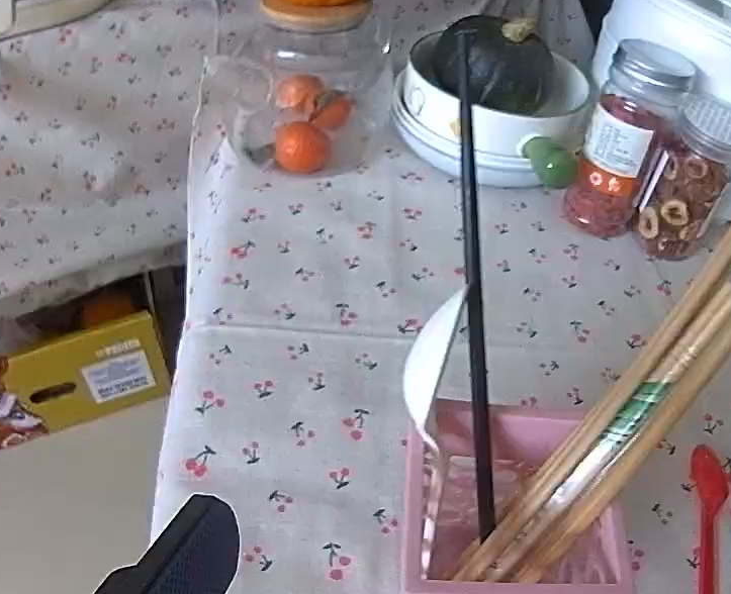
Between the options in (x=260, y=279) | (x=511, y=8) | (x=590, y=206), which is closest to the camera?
(x=260, y=279)

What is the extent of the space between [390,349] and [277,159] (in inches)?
7.53

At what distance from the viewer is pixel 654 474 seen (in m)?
0.315

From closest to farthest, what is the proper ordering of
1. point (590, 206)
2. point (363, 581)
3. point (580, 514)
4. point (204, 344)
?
point (580, 514)
point (363, 581)
point (204, 344)
point (590, 206)

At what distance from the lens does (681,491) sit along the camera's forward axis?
307mm

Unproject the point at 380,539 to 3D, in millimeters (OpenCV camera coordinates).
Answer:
(4, 118, 288)

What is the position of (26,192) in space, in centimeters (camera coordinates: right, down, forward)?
(-32.3, -9.8, 51.7)

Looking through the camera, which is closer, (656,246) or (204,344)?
(204,344)

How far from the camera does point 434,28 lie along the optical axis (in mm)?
651

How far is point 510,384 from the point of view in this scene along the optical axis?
35.5 cm

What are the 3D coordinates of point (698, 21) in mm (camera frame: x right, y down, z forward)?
(227, -204, 367)

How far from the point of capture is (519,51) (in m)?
0.445

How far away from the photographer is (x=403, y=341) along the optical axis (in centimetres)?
37.3

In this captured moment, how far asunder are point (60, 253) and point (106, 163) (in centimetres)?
9.6

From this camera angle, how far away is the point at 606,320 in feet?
1.303

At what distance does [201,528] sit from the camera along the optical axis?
102 mm

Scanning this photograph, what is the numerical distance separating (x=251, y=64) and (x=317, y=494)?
301mm

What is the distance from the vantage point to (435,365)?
0.194 metres

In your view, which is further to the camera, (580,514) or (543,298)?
(543,298)

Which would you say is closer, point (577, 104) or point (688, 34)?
point (688, 34)

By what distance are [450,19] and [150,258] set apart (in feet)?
1.372

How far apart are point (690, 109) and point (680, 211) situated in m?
0.079

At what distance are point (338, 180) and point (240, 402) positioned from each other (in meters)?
0.207
